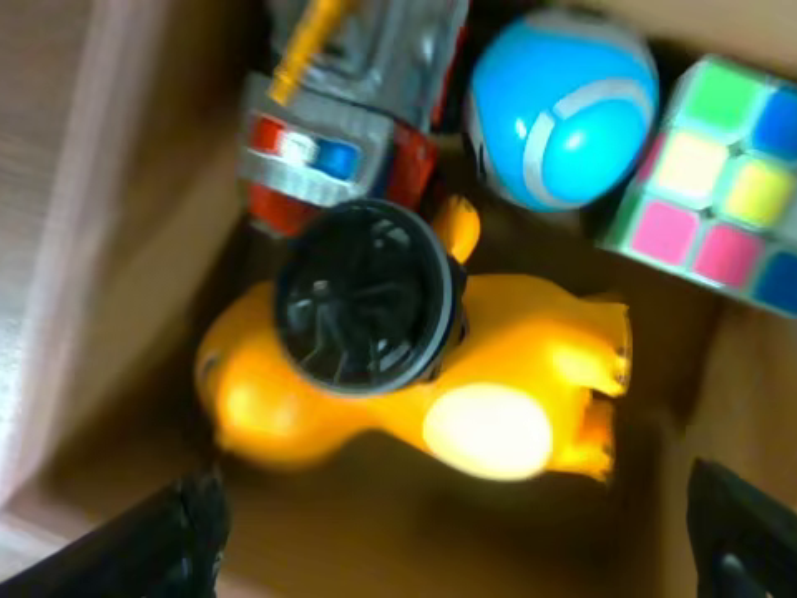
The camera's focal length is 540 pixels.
TCP correction for the cube @ (x=748, y=193): 8.2 centimeters to the right; 3.7 centimeters up
the box @ (x=754, y=382) approach-axis distance ahead of gripper: 6.7 centimeters
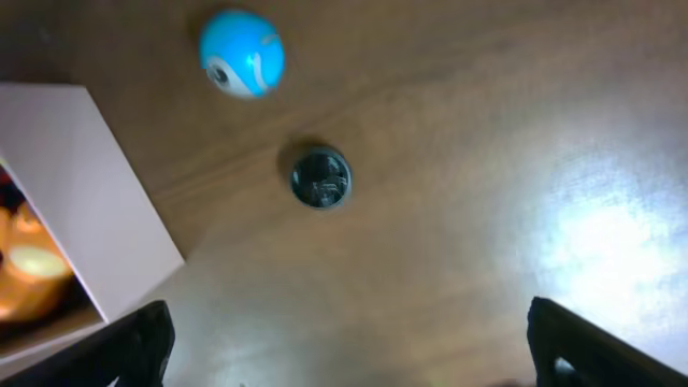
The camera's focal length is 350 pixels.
the box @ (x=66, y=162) approach-axis distance ahead of gripper: 17.9 centimeters
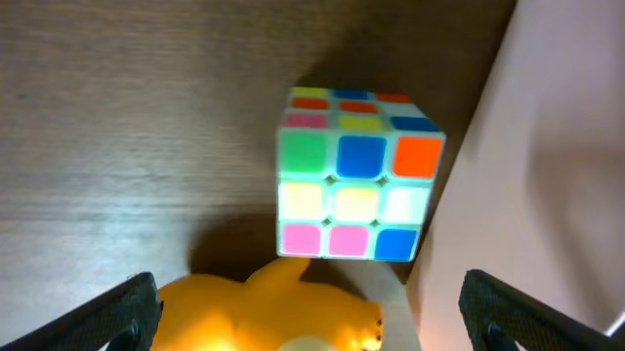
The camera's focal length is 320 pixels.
the cube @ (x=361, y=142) approach-axis distance ahead of gripper: 3.1 centimeters
